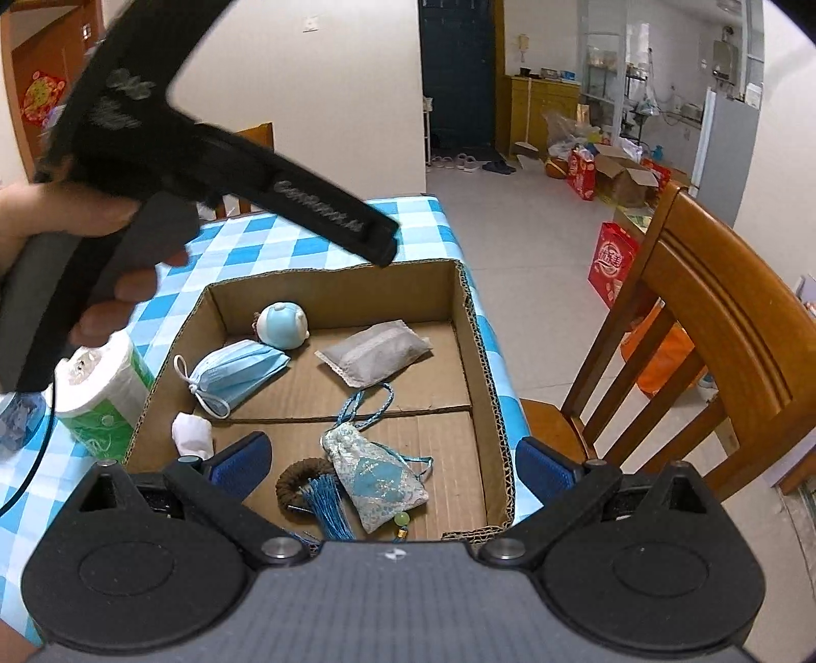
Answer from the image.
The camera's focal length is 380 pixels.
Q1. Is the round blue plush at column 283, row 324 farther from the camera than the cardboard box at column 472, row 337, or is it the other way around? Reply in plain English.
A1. The round blue plush, I'd say.

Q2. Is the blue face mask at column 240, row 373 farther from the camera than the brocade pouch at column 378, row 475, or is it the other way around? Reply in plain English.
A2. The blue face mask, I'd say.

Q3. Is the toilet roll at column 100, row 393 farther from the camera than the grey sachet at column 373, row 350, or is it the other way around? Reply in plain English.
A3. The grey sachet, I'd say.

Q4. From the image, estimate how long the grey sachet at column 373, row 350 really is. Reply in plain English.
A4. About 8.0 centimeters.

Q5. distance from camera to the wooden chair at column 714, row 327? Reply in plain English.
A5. Its depth is about 33.4 centimeters.

